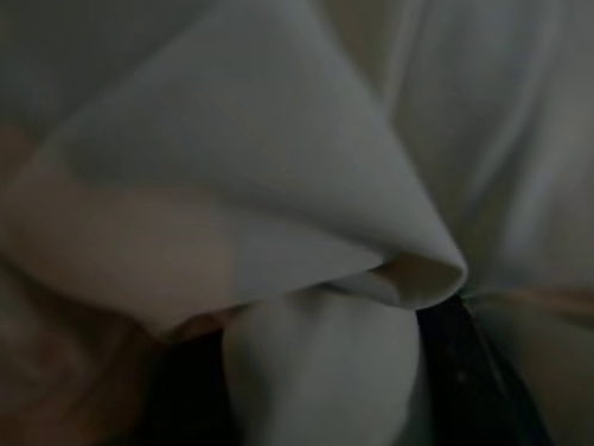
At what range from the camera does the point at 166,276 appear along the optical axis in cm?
6.2

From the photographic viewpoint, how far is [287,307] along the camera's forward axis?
62 mm

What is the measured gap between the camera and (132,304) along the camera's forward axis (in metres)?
0.065

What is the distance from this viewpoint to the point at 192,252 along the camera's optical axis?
0.061m

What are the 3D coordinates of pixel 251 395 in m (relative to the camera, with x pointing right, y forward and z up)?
(-0.006, 0.060, -0.022)

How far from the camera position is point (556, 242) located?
74mm

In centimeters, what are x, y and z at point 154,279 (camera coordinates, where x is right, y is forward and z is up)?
(-1.9, 6.2, -0.7)

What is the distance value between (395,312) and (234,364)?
2.3 cm

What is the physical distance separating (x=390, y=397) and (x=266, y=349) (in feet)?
0.058

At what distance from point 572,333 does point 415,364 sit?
1.13 inches

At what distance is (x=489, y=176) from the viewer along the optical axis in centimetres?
7.1

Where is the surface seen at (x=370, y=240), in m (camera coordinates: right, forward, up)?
(0.009, 0.063, -0.002)

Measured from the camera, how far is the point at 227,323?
6.2cm

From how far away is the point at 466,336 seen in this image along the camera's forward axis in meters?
0.065

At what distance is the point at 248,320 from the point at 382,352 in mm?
18

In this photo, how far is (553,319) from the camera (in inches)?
2.95
